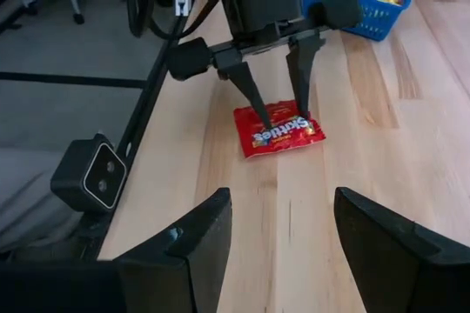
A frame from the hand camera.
Question: Find the depth of the blue basket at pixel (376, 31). Roughly is fine.
Answer: The estimated depth of the blue basket from the camera is 39 centimeters.

Question: Which horizontal and vertical shift centers the end effector on the blue basket? Roughly is fine.
Answer: To aim the arm at the blue basket, jog it 15 centimeters right and 8 centimeters up.

Question: how far in front of the tool tip is the red packet, along the approach
Roughly is fine.
Answer: Depth-wise, along the approach, the red packet lies in front of the fingers by 18 centimeters.

